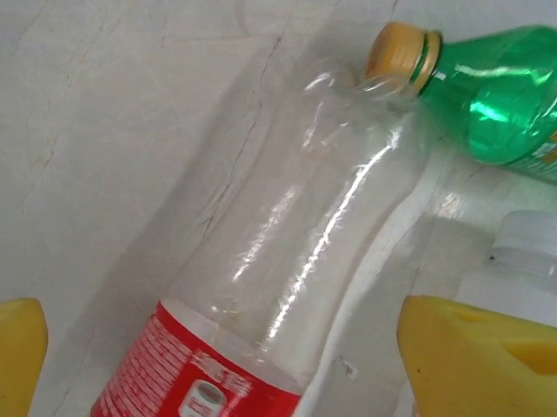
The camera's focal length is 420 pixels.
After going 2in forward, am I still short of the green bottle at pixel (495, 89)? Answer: Yep
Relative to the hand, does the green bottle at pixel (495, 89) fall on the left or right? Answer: Right
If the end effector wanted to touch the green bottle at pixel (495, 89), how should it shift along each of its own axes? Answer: Right: 4.2in, then up: 1.0in, then forward: 3.6in
